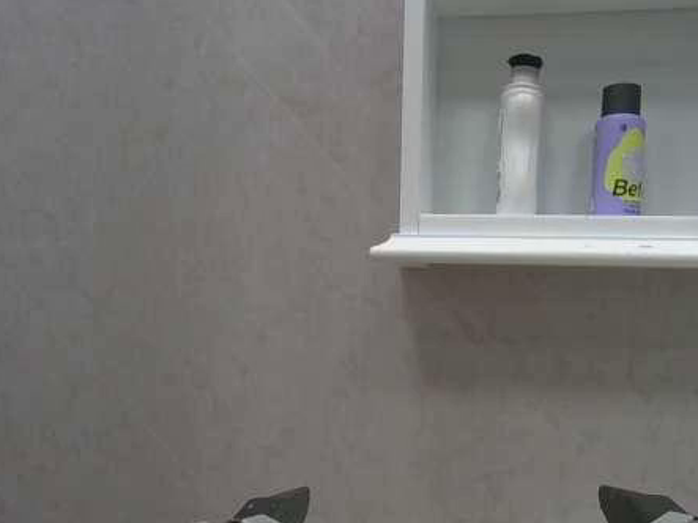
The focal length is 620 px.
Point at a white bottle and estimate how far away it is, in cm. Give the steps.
Location: (519, 136)
Edge pixels: (500, 133), (540, 134)
Size in the image = sqrt((540 - 500)^2 + (134 - 133)^2) = 40 px
True size ≈ 3.5 cm
Depth = focal length * true size / size in the image = 620 * 3.5 / 40 = 54.2 cm
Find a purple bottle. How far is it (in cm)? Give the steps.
Location: (621, 147)
Edge pixels: (593, 149), (645, 149)
Size in the image = 645 - 593 = 52 px
True size ≈ 4.5 cm
Depth = focal length * true size / size in the image = 620 * 4.5 / 52 = 53.7 cm
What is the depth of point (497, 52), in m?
0.604
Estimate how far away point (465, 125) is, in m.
0.615
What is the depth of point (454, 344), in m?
0.637
